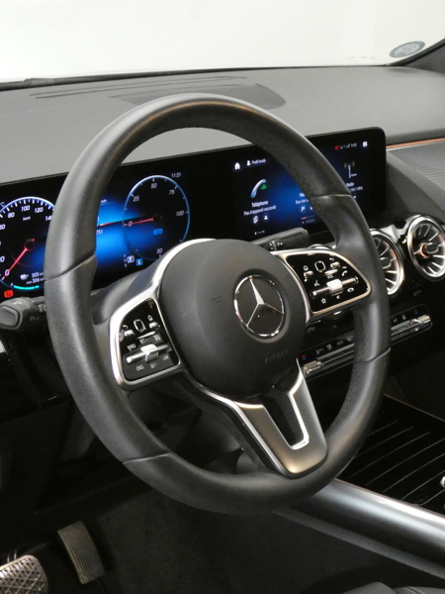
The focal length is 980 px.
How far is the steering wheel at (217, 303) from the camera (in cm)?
88.0
